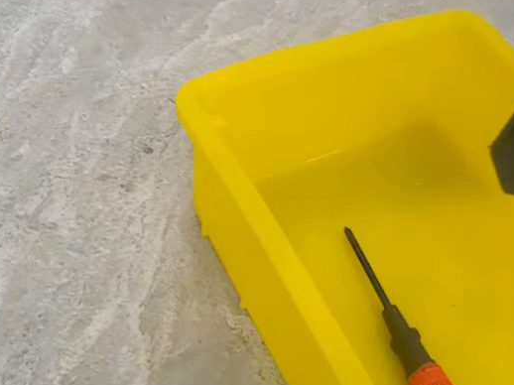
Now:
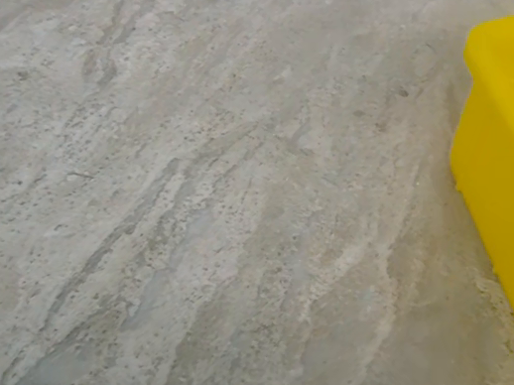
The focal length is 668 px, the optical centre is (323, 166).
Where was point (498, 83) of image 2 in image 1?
[207, 134]
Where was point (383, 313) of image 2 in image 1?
[136, 371]
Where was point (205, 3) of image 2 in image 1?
out of view
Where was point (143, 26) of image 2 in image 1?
out of view
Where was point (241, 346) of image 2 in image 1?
out of view
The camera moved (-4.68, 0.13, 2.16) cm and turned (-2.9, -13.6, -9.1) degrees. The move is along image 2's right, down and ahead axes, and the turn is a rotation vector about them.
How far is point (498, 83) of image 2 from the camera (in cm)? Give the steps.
Match in image 1: (207, 134)
Lens distortion: small, but non-square pixels can throw off triangulation
Estimated depth ≈ 26.0 cm
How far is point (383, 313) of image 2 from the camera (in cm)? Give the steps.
Match in image 1: (136, 371)
Lens distortion: small, but non-square pixels can throw off triangulation
Estimated depth ≈ 28.4 cm
